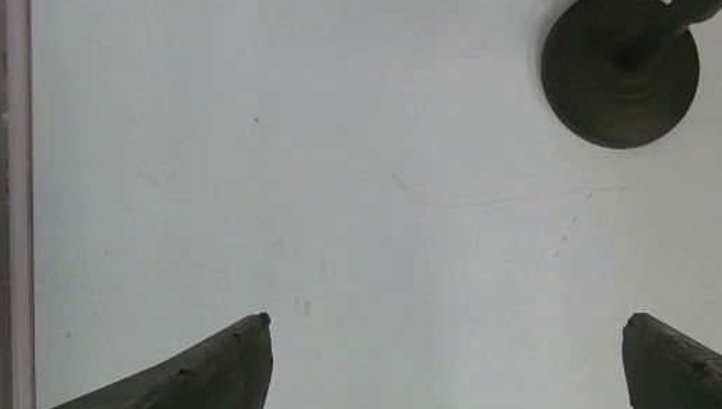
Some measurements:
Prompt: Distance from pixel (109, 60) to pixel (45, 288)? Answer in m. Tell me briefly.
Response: Roughly 0.154 m in a straight line.

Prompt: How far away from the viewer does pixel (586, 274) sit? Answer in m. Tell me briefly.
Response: 0.391 m or so.

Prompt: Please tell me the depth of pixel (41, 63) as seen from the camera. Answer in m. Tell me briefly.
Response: 0.435 m from the camera.

